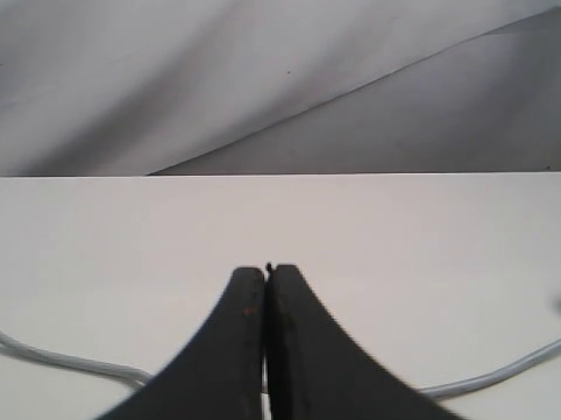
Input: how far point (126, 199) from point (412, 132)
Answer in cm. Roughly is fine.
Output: 57cm
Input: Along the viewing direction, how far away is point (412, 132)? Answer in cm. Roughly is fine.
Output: 102cm
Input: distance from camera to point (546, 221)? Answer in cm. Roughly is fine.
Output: 65cm
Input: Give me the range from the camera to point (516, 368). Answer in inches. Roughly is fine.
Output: 17in
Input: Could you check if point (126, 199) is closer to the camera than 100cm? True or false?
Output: True
